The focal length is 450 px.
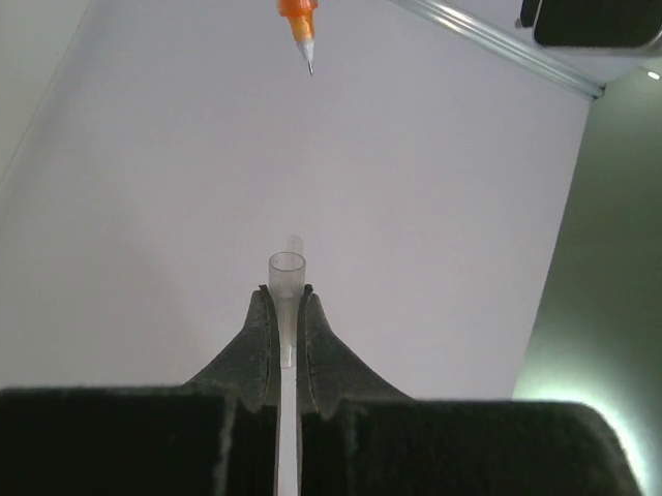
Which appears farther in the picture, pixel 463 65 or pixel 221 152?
pixel 463 65

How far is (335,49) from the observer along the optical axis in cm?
82.8

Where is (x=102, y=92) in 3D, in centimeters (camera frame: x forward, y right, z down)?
(70.9, -38.0, -25.9)

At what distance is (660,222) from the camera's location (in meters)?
1.008

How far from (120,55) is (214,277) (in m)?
0.409

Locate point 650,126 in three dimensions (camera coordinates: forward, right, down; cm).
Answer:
(98.8, 66.7, -25.6)

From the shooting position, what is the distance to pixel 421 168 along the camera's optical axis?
84.5 cm

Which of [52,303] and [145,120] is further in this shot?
[145,120]

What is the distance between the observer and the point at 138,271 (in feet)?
2.298

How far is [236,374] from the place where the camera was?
7.9cm

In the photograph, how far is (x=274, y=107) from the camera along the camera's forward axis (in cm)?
78.7

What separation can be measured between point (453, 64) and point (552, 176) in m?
0.296

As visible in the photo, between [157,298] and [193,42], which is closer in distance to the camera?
[157,298]

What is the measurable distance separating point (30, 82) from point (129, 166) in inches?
7.12

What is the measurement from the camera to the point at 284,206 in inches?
30.49

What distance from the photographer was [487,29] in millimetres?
900

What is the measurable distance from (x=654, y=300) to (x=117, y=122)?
111.5 centimetres
